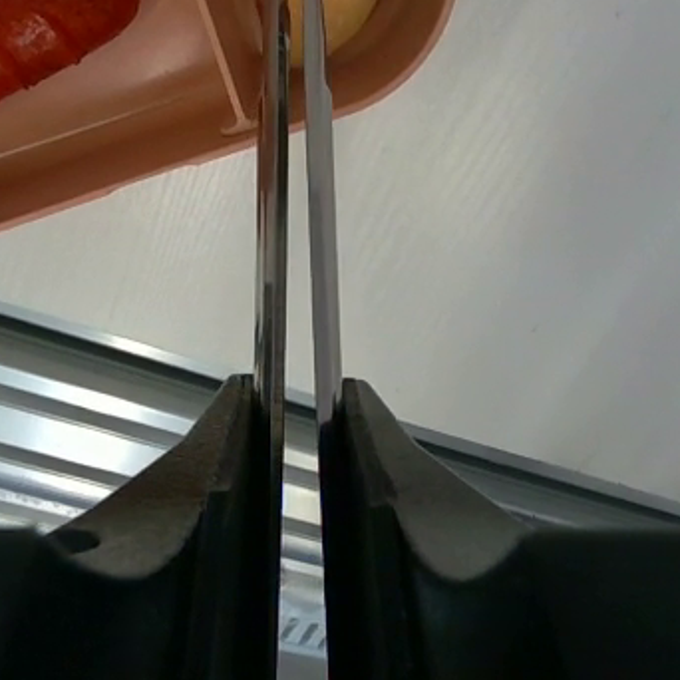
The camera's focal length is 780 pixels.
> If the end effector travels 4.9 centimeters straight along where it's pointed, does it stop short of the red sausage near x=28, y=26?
Yes.
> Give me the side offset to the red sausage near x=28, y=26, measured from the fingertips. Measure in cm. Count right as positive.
-6.8
